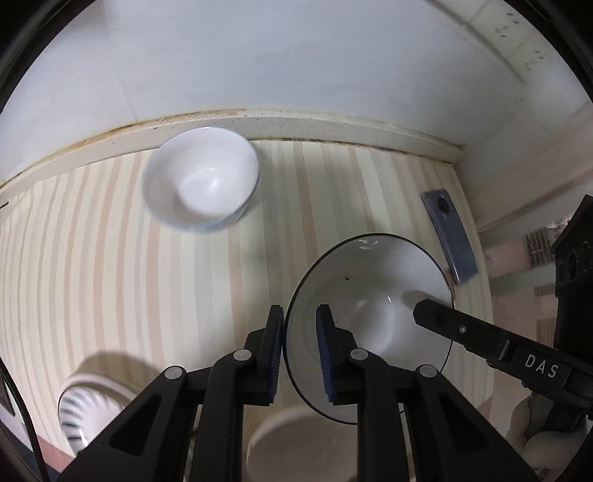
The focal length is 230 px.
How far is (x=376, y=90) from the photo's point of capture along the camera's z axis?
0.806 feet

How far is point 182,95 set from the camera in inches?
8.25

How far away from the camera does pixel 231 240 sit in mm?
240

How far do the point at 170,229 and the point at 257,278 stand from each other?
0.378ft

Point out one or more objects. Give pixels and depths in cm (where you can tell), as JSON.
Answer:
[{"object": "ledge", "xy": [297, 126], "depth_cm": 28.7}, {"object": "striped bowl", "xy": [86, 408]}]

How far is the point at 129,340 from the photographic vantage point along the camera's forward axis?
186 millimetres

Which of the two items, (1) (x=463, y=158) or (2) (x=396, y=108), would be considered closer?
(2) (x=396, y=108)

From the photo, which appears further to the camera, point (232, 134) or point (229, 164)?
point (229, 164)

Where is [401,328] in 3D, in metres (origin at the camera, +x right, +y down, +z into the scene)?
(0.075, 0.056, 0.146)

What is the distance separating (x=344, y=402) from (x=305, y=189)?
0.25 metres

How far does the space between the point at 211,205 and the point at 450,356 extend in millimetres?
391

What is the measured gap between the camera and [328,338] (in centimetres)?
8.2

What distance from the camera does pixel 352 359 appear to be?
0.07 m

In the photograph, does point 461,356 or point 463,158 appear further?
point 463,158

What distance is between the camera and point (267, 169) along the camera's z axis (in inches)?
10.71

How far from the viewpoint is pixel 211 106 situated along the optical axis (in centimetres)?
24.0

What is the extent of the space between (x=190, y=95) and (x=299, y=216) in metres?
0.21

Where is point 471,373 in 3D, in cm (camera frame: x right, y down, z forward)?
(29.3, 20.7, 25.8)
